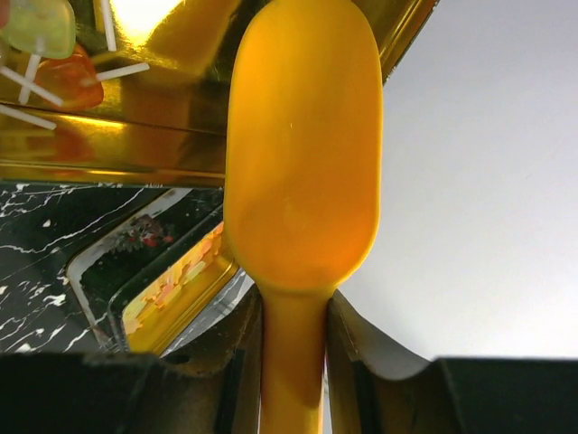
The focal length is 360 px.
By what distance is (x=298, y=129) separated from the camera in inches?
4.64

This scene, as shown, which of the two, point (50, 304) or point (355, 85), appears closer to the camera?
point (355, 85)

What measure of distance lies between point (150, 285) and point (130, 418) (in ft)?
0.660

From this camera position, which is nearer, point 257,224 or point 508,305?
point 257,224

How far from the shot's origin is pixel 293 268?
0.389 feet

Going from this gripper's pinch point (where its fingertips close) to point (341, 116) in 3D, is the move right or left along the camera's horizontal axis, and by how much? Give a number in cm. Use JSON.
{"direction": "right", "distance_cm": 1.8}

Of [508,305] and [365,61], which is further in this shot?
[508,305]

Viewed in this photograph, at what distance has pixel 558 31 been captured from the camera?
0.372 metres

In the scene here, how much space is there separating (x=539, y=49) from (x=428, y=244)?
300 millimetres

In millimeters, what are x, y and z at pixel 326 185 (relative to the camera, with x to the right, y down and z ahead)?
(11, -12, 119)

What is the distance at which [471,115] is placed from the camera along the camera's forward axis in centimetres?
45.1

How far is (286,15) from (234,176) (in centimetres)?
5.5

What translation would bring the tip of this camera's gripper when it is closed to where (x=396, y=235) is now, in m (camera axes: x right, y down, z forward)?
(0.177, 0.005, 0.446)

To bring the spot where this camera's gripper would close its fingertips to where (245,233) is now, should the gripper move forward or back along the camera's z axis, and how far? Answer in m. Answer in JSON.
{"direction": "back", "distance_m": 0.030}

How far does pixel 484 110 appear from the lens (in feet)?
1.447

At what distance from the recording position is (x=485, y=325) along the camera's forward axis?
599 millimetres

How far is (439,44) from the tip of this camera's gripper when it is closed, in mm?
407

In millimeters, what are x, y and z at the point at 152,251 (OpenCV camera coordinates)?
(-97, 21, 244)

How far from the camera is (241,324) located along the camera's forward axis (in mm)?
101

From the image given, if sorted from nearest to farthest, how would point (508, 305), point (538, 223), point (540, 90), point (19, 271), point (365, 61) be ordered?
1. point (365, 61)
2. point (19, 271)
3. point (540, 90)
4. point (538, 223)
5. point (508, 305)

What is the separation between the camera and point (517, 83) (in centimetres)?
41.2

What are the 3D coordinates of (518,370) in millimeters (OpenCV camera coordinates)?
(21, 14, 33)

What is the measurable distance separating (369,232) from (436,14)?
0.411 metres

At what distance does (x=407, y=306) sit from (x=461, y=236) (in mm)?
188

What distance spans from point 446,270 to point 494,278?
0.070 m

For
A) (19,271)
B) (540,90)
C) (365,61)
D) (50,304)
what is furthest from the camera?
(540,90)

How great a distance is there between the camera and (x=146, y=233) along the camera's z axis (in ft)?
0.827
